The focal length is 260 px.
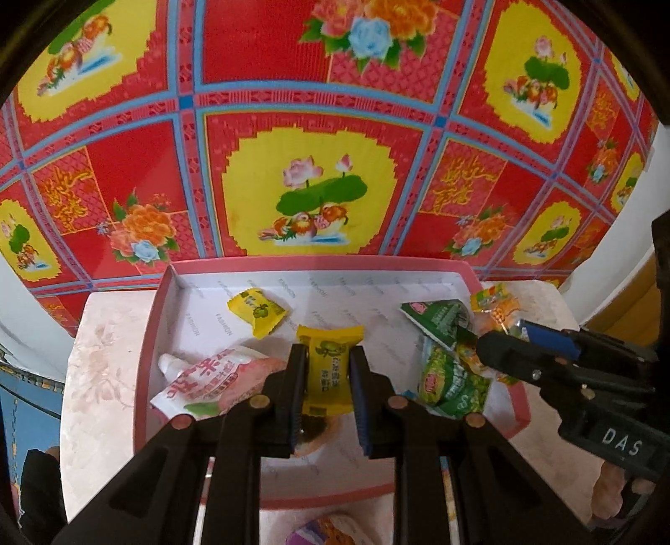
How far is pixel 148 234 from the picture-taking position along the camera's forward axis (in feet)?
0.505

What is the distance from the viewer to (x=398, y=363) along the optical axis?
0.624 feet

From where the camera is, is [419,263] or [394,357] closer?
[394,357]

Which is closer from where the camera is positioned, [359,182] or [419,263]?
[359,182]

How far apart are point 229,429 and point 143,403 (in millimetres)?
108

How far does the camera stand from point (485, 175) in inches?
6.21

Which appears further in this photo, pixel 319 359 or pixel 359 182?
pixel 359 182

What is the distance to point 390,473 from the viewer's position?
137mm

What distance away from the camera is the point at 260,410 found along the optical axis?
0.242 feet

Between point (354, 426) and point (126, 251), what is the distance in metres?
0.219

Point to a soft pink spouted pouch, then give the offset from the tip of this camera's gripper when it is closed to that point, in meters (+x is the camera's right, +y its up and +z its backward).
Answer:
(210, 384), offset (-0.060, -0.017, 0.013)

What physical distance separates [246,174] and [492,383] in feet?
0.844

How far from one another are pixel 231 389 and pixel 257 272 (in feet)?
0.361

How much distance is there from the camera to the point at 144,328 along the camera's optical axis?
17.5cm

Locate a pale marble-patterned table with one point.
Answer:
(101,336)

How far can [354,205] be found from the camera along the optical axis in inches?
6.79

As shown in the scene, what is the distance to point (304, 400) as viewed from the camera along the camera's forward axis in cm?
10.6

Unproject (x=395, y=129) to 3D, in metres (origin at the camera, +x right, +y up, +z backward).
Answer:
(0.043, 0.093, -0.128)

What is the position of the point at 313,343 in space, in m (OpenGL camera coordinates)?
(-0.005, -0.027, -0.119)

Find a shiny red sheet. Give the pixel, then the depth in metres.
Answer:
(293, 84), 0.100 metres
